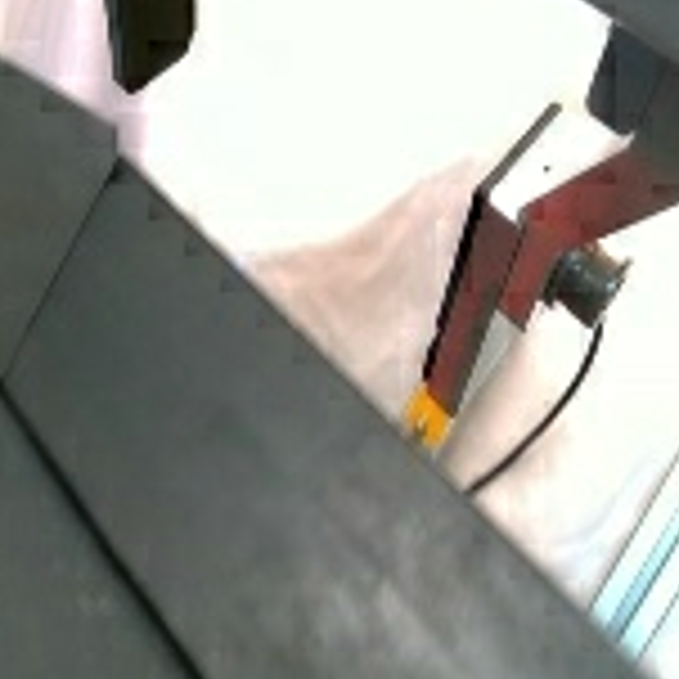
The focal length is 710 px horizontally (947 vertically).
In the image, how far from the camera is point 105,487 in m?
0.486

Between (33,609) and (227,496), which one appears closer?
(33,609)

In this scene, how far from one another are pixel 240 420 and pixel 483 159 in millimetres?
270

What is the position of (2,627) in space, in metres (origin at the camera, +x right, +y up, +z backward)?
(-0.181, -0.117, -0.358)

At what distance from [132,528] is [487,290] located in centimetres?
40.3

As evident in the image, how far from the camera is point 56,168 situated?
59.4 cm

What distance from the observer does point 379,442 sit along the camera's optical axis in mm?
531

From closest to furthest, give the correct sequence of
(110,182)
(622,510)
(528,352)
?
(622,510)
(528,352)
(110,182)

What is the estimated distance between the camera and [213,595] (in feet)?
1.488

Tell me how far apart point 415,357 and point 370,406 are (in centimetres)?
10.0

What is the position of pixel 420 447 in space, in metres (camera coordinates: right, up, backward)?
(0.059, -0.060, -0.538)

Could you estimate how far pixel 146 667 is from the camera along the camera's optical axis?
1.352 feet

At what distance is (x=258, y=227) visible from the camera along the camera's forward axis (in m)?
0.681

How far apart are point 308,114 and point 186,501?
320 millimetres

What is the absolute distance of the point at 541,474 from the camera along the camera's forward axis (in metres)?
0.595

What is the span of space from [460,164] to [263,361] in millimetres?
219

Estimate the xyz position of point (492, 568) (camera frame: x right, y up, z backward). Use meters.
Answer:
(0.101, -0.115, -0.489)

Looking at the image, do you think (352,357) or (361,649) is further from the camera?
(352,357)

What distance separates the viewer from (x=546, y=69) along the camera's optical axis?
0.615 m

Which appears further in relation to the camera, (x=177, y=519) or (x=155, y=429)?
(x=155, y=429)

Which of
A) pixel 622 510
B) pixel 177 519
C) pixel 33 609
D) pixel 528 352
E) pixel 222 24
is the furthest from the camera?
pixel 222 24

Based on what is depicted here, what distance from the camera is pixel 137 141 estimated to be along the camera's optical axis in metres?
0.743

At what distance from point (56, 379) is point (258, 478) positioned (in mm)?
173
